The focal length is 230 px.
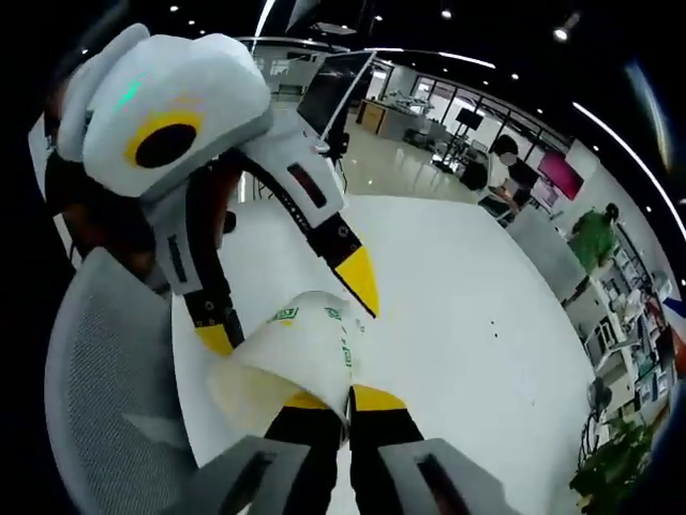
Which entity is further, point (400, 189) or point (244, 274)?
point (400, 189)

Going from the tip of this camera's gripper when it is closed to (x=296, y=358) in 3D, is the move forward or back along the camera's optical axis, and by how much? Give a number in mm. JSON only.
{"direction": "back", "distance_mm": 44}

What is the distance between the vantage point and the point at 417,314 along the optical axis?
39.9cm

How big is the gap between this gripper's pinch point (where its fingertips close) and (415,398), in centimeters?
23.5

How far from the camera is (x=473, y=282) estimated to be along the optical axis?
0.51 m

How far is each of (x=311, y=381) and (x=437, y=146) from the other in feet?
18.40

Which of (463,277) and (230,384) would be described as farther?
(463,277)

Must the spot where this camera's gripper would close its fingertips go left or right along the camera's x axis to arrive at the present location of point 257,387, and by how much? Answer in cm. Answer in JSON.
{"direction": "left", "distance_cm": 5.4}

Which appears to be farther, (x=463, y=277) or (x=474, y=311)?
(x=463, y=277)

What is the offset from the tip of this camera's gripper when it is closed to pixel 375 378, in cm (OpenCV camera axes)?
(3.4, 9.7, 17.6)

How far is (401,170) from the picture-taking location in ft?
9.86

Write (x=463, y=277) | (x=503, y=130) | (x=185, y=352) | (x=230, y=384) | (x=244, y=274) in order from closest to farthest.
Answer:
(x=230, y=384)
(x=185, y=352)
(x=244, y=274)
(x=463, y=277)
(x=503, y=130)

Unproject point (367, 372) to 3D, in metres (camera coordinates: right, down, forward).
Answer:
(0.033, 0.145, 0.307)

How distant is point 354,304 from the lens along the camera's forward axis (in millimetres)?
380

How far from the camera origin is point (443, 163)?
3.80 m

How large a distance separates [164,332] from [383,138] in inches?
194.48

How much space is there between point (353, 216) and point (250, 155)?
468mm

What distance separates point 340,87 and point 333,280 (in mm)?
407

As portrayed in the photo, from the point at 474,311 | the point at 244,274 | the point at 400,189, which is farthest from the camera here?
the point at 400,189

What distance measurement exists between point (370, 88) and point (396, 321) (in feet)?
20.37

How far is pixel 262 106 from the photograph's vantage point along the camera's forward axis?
0.07 m

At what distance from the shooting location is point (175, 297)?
0.29 metres

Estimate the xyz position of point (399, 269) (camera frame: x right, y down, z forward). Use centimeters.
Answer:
(11.5, -1.0, 46.4)

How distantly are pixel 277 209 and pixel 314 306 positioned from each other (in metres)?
0.42

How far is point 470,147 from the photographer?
354.1 cm

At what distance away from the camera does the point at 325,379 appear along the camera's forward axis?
0.271 ft

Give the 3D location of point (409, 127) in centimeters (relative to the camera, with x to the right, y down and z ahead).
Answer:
(141.8, -320.1, 396.9)
